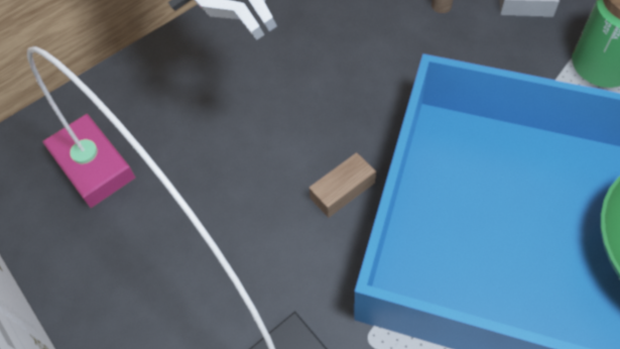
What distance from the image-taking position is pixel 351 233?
2.080 feet

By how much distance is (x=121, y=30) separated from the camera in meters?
0.906

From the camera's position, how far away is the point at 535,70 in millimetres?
724

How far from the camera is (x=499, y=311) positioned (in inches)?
23.06

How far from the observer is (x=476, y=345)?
0.545m

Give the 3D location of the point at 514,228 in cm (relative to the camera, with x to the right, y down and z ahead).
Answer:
(19.7, 5.2, 62.5)

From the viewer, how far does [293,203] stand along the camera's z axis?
65.4 centimetres

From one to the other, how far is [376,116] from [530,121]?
0.161m

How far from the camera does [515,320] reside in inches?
22.88

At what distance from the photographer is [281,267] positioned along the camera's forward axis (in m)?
0.619

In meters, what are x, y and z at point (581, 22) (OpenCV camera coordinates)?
(0.320, -0.179, 0.756)

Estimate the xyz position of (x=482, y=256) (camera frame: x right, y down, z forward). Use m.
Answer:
(0.162, 0.077, 0.612)

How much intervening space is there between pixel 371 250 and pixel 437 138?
19.0 centimetres

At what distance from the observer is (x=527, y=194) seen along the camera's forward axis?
64.3 centimetres
